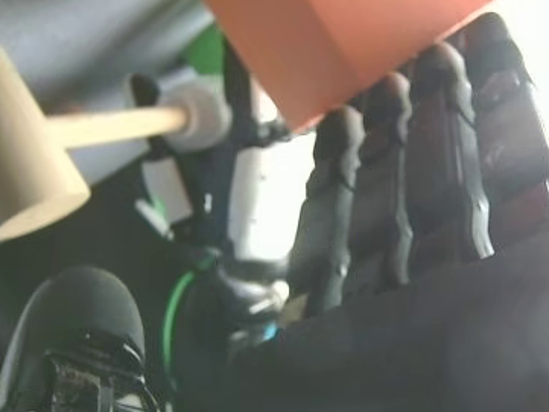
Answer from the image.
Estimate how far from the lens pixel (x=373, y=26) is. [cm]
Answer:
approximately 16 cm
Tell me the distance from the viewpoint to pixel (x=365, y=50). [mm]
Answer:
approximately 158 mm
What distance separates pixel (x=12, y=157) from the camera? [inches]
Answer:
approximately 8 in
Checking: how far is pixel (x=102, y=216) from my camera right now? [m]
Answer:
approximately 0.77 m
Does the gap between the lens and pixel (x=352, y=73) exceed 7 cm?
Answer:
yes
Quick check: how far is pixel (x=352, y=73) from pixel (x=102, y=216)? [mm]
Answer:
approximately 667 mm
